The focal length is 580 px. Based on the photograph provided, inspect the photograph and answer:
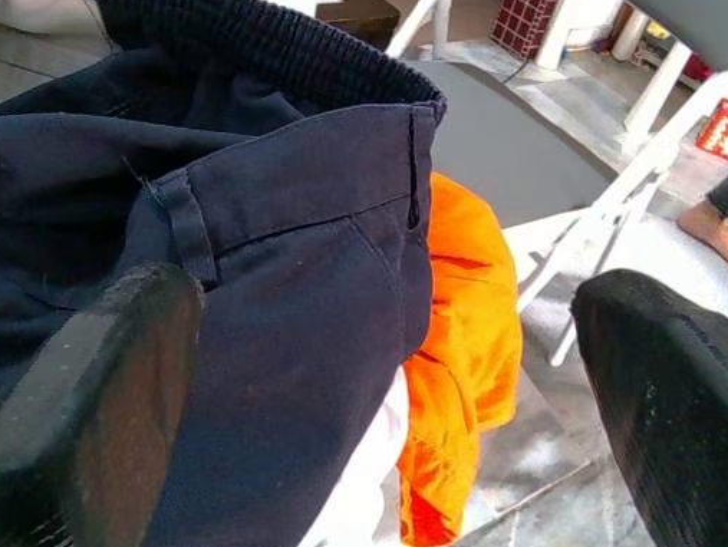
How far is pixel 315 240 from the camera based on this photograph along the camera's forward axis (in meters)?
0.187

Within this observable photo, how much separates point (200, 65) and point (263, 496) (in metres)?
0.172

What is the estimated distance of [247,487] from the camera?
0.503 feet

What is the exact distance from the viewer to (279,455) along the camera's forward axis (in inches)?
6.29

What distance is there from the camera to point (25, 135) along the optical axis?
18.2 centimetres

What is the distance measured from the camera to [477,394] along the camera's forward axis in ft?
0.975

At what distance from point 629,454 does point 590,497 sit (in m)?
0.909

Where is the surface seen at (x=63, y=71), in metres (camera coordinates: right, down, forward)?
(-0.126, -0.085, 0.249)

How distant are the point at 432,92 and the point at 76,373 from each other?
19.9cm

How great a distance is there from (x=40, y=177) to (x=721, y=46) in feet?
2.163

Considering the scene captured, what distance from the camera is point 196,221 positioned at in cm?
17.9

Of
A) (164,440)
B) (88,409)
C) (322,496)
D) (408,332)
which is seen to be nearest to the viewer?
(88,409)

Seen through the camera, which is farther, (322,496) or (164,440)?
(322,496)

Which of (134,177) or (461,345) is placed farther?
(461,345)

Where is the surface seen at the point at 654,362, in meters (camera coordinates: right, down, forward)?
(0.038, 0.012, 0.076)

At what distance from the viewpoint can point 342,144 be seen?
0.196 m

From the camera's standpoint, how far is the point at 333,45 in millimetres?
236

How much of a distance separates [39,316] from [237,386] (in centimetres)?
6.7

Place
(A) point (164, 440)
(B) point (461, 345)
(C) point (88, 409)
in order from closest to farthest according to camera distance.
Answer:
(C) point (88, 409)
(A) point (164, 440)
(B) point (461, 345)

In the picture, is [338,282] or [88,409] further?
[338,282]

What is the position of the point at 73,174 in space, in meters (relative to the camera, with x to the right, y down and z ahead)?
(-0.094, -0.032, 0.190)

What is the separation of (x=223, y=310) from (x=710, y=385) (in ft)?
0.418

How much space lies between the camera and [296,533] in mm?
159
